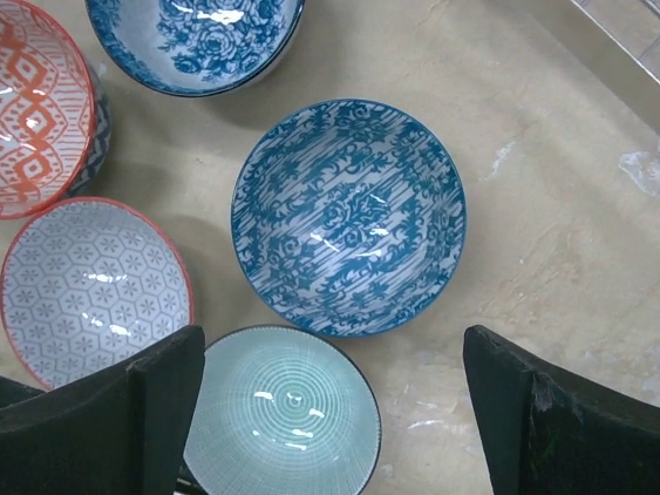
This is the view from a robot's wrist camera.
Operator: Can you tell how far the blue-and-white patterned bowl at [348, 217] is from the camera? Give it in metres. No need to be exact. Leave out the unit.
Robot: 0.28
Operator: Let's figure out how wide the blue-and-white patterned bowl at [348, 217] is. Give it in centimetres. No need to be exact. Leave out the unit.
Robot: 12
